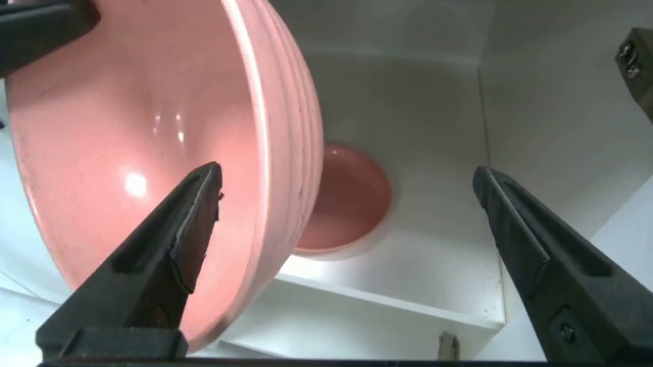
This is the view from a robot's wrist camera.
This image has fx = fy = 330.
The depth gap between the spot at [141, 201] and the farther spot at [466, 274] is 17 cm.
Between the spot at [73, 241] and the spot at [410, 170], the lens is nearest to the spot at [73, 241].
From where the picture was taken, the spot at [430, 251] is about 37 cm away.
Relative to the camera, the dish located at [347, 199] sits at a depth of 42 cm.
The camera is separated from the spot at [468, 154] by 48 cm.
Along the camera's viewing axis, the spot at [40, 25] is 14 cm out.
